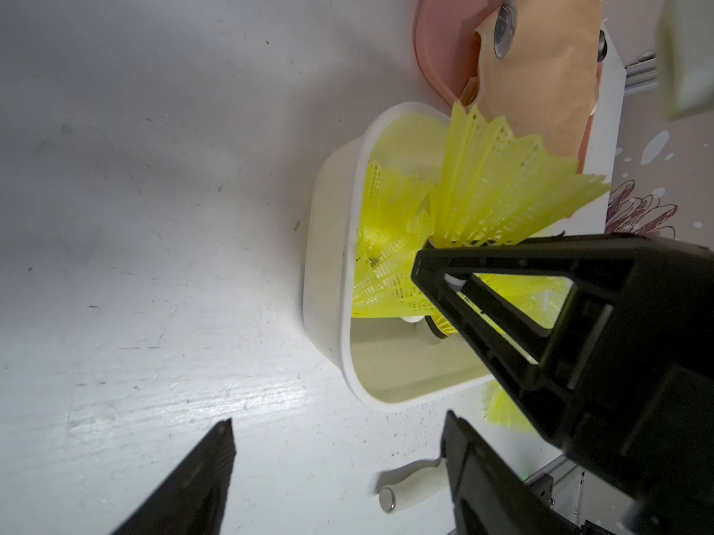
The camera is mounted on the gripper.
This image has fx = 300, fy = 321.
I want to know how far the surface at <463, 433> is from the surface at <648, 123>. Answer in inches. About 34.0in.
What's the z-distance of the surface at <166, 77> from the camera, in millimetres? About 141mm.
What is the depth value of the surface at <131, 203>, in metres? About 0.138m.
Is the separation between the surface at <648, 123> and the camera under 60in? Yep.
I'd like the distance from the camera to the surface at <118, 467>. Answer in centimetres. About 14.5cm.
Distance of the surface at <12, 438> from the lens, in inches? About 4.7in.
